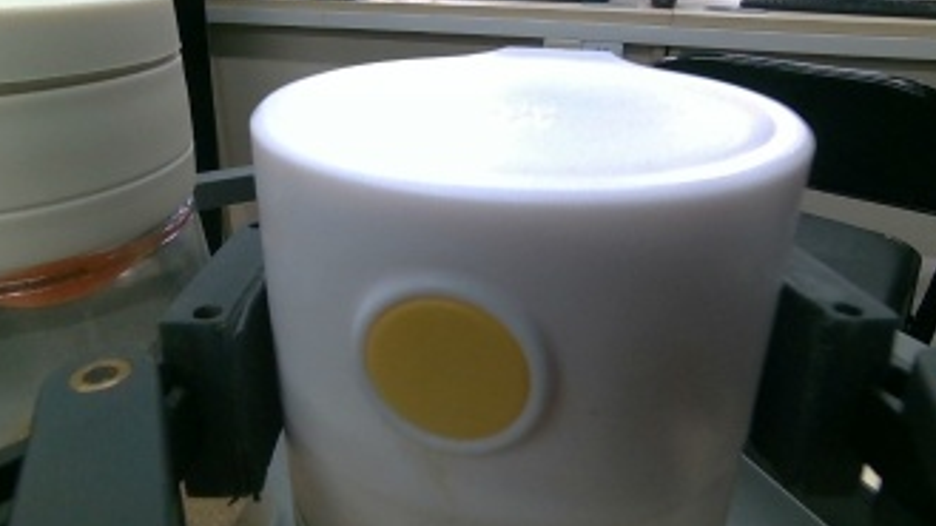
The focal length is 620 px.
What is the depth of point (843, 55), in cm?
121.6
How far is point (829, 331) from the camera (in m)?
0.071
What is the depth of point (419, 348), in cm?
6.2
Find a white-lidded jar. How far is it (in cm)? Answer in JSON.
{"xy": [527, 297], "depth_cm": 5.8}
